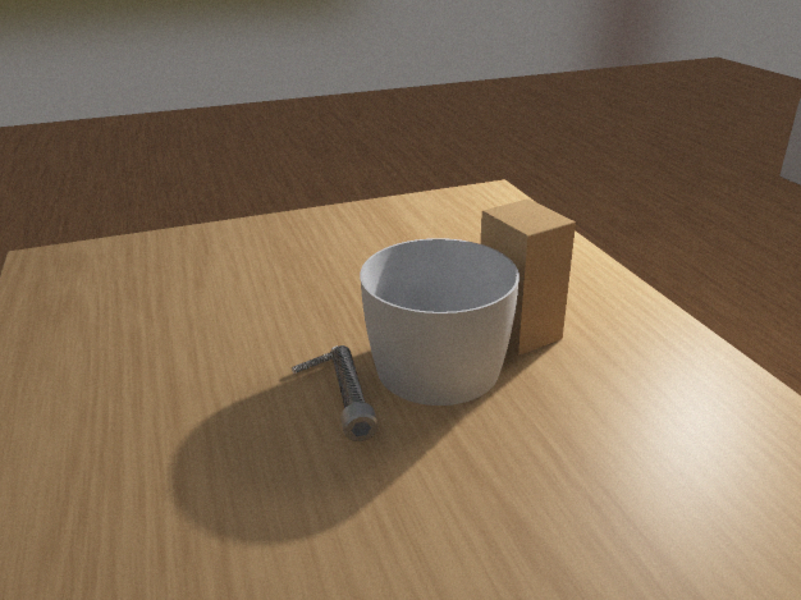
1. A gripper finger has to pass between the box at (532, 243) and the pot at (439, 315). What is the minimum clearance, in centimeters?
About 0.6 centimetres.
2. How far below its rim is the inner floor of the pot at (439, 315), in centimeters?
About 10.1 centimetres.
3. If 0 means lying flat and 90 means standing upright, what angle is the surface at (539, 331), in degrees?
About 90°.
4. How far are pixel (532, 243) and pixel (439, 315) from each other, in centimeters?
About 13.5 centimetres.
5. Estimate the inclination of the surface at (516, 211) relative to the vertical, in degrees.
About 90°.
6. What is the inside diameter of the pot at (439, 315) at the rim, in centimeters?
About 14.5 centimetres.
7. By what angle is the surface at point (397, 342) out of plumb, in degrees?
About 5°.
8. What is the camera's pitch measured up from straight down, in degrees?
About 60°.
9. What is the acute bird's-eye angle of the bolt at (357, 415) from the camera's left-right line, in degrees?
About 77°.
